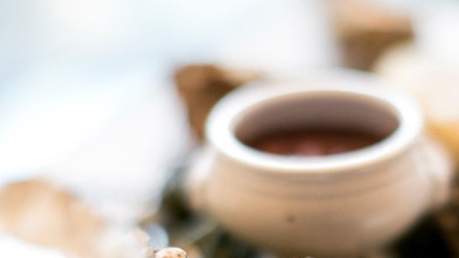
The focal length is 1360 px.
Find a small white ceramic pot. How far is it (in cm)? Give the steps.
Location: (318, 171)
Endpoints: (190, 165), (451, 167)
Size in pixels = √((451 − 190)² + (167 − 165)²) = 261 px
Actual size ≈ 6.9 cm
Depth = focal length × actual size / size in pixels = 1360 × 6.9 / 261 = 36.0 cm
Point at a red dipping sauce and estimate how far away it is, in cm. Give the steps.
Location: (313, 141)
Endpoints: (244, 142), (383, 138)
Size in pixels = √((383 − 244)² + (142 − 138)²) = 139 px
Actual size ≈ 3.8 cm
Depth = focal length × actual size / size in pixels = 1360 × 3.8 / 139 = 37.2 cm
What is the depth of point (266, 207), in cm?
34.9
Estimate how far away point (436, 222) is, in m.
0.369
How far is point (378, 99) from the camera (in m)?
0.370
